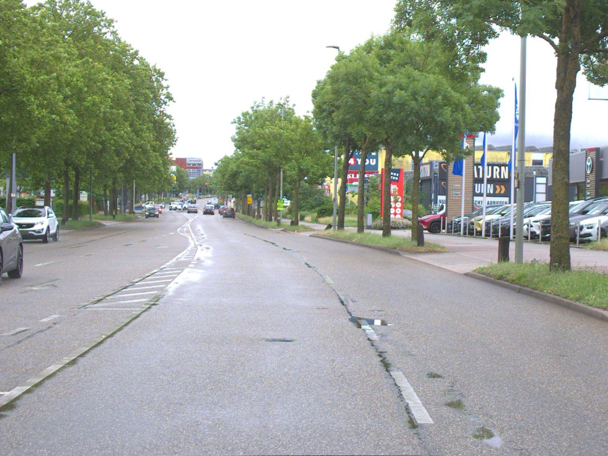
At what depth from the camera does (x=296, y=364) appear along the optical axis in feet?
43.5

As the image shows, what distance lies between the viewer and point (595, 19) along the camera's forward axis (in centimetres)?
2638

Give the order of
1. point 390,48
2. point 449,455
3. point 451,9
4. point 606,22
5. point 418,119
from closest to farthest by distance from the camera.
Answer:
1. point 449,455
2. point 451,9
3. point 606,22
4. point 418,119
5. point 390,48

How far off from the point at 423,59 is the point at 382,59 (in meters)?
2.02

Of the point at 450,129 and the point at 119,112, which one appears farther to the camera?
the point at 119,112

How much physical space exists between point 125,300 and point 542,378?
37.5ft

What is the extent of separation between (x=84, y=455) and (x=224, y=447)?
93cm

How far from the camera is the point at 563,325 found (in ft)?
58.0

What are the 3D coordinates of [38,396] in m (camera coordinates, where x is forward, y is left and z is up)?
(11.02, 2.24, -1.41)

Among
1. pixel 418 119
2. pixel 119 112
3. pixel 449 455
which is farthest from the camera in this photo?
pixel 119 112

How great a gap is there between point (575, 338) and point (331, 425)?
23.2ft

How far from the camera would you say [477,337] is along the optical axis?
52.5 feet

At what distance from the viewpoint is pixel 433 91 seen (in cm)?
4141

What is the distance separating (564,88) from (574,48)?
2.83 ft

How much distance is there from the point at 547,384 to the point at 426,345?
3.70 meters

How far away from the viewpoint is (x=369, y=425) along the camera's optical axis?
31.2 ft

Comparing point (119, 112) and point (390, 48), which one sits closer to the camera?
point (390, 48)

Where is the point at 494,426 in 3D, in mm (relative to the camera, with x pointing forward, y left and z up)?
(9592, -1404, -1457)

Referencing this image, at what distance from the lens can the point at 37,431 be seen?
942cm

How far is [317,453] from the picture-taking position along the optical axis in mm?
8496

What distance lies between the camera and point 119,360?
13525mm

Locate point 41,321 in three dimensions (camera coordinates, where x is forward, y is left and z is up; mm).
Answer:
(18347, 3685, -1303)

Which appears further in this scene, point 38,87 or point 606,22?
point 38,87
